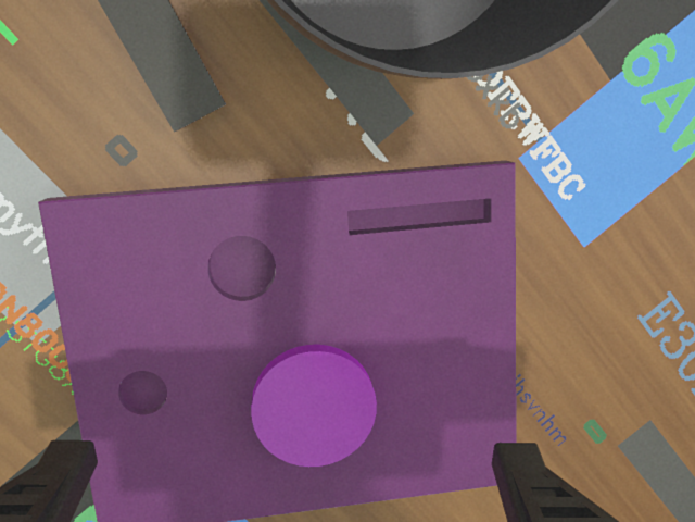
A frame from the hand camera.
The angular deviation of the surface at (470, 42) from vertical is 14 deg.
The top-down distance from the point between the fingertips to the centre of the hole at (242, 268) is 3.0 centimetres.
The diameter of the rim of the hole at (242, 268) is 2.1 centimetres.
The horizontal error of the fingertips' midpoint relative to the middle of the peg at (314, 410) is 2.0 centimetres.
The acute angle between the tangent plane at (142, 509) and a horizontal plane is 0 deg.
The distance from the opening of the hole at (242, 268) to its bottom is 0.5 centimetres.
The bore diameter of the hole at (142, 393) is 1.5 centimetres.
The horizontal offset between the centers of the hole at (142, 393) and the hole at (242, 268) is 5.1 centimetres.
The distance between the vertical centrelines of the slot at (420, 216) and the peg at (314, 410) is 6.9 centimetres.
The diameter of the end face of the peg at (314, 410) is 4.0 centimetres.
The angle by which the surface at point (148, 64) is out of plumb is 90 deg.
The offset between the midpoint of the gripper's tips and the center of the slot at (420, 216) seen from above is 6.0 centimetres.
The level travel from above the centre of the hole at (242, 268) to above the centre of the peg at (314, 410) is 5.0 centimetres.
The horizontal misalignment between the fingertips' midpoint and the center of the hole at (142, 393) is 4.7 centimetres.
